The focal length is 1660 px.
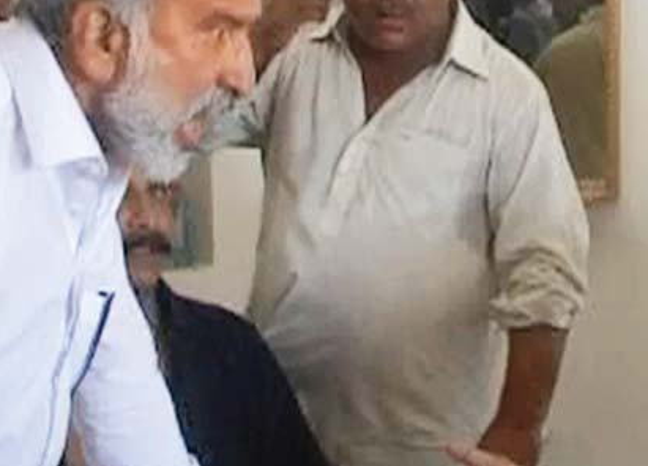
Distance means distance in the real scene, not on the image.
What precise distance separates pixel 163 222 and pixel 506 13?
1.10 meters

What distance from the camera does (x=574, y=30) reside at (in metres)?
3.35

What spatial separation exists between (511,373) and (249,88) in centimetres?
100

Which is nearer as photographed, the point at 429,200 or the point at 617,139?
the point at 429,200

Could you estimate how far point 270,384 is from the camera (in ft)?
8.78

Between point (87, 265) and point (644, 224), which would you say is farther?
point (644, 224)

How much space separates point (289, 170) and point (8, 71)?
1185 mm

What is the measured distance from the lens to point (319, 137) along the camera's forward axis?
9.12 feet

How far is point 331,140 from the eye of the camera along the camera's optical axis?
2.77 m

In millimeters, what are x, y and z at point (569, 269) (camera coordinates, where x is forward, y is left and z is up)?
(2609, -388, -58)

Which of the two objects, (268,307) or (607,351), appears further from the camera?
(607,351)

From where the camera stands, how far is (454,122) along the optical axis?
8.83 feet

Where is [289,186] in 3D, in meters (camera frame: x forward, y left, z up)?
(2.80, 0.06, 0.08)

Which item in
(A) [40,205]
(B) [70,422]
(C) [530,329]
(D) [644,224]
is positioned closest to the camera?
(A) [40,205]

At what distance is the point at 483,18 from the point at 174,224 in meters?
0.83

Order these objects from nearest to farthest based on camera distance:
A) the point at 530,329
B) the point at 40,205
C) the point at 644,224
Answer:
the point at 40,205, the point at 530,329, the point at 644,224

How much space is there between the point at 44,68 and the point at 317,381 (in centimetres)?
123

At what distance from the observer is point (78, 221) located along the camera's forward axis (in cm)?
175

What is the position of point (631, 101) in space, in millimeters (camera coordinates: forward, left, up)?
(3266, -608, 261)

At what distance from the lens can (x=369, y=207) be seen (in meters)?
2.71

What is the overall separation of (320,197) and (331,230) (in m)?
0.06

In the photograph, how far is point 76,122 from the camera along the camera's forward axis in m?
1.67

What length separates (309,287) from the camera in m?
2.75
